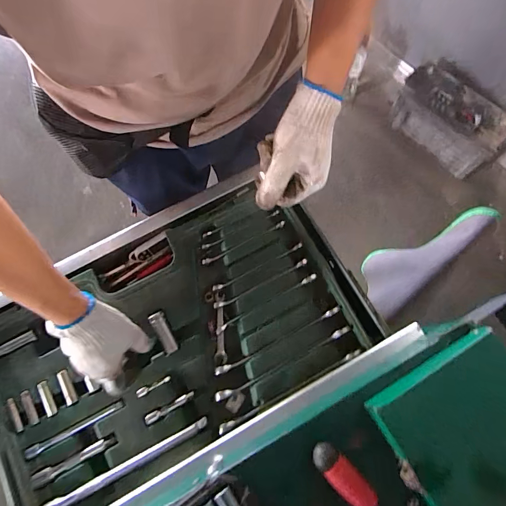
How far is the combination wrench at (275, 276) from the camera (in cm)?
61.9
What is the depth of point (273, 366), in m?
0.59
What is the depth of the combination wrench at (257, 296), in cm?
62.0
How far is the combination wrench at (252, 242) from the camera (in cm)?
60.9
